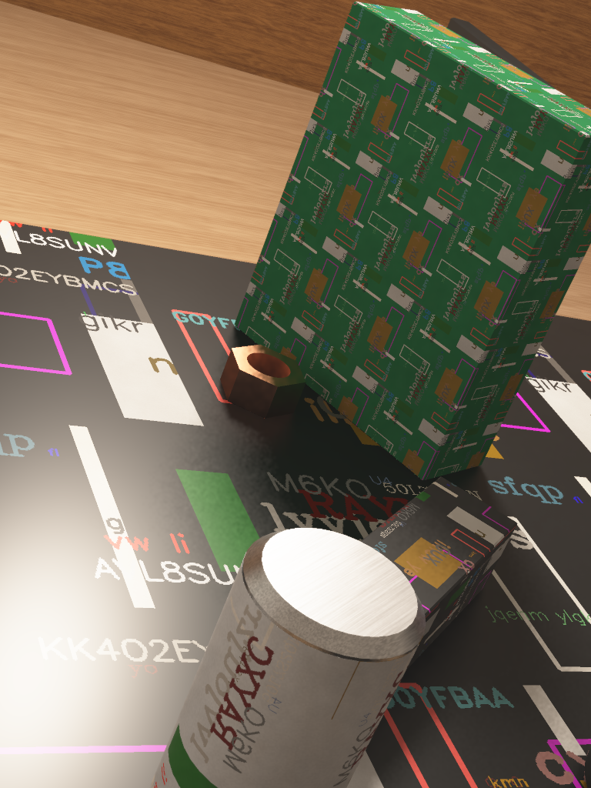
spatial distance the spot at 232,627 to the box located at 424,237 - 0.372 m
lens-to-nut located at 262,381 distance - 0.701 m
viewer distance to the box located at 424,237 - 0.690 m
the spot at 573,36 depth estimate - 3.797 m
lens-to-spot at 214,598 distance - 0.561 m
